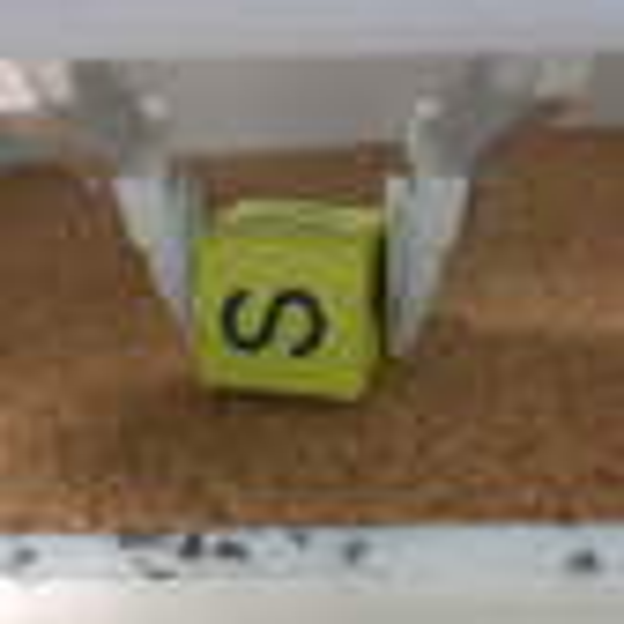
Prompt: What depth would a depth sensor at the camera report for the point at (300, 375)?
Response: 16.8 centimeters or so.

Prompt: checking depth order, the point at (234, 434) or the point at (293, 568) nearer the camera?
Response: That would be the point at (293, 568).

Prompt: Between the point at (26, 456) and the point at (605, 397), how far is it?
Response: Around 11.7 centimeters.

